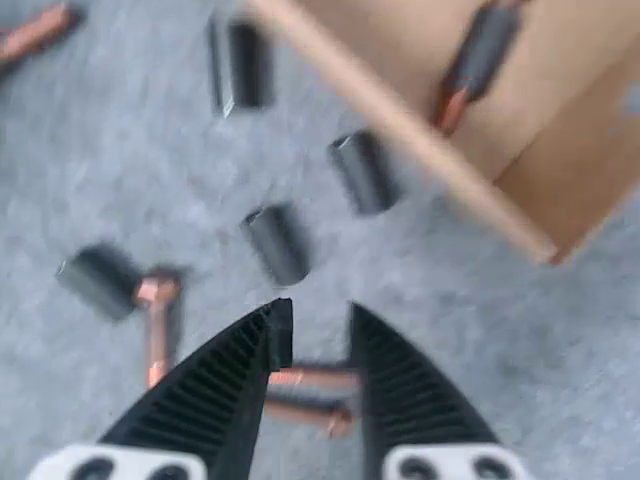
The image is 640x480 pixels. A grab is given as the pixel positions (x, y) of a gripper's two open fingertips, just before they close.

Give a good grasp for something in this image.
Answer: [[238, 261], [313, 225]]

